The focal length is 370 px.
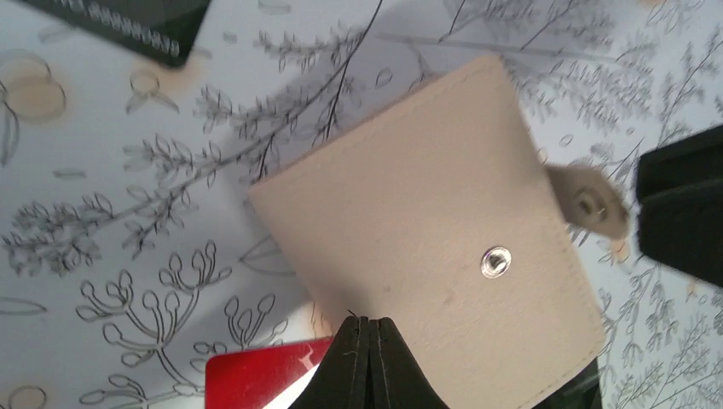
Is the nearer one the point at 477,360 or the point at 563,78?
the point at 477,360

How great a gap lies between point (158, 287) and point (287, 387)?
0.049 meters

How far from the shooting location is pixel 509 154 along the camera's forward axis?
0.100 m

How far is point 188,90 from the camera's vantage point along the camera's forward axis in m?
0.097

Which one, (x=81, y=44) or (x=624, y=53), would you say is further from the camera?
(x=624, y=53)

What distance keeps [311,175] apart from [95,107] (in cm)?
5.5

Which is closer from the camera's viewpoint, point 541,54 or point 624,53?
point 541,54

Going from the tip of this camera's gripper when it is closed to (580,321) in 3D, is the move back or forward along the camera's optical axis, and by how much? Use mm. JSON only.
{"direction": "forward", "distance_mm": 19}

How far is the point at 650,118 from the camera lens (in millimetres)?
186

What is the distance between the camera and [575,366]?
4.61 inches

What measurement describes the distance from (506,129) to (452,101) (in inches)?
0.67

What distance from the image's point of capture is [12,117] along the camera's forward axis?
8.2cm

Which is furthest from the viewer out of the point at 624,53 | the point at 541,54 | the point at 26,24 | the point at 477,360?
the point at 624,53

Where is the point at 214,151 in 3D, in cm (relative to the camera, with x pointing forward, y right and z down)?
(10.1, -4.1, -1.4)

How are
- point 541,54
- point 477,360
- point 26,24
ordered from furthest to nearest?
point 541,54, point 477,360, point 26,24

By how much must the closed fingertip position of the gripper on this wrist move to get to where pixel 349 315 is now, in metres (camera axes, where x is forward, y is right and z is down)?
(0.001, -0.005, -0.005)

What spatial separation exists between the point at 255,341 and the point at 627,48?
0.208 metres

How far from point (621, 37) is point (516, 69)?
7.2 centimetres

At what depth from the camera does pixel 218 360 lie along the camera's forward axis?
10.3 cm

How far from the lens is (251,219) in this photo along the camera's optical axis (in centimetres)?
10.6

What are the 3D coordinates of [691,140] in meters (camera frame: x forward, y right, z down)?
(0.082, 0.074, -0.014)

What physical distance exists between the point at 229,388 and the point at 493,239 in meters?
0.086

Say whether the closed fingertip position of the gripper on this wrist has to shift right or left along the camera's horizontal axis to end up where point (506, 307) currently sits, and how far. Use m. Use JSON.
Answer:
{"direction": "right", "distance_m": 0.040}

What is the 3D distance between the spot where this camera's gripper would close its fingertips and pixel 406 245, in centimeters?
2.5

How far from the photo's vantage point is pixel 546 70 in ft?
0.501

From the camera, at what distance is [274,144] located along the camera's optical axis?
0.107 meters

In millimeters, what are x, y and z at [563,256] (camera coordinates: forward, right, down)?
(108, 59, 16)
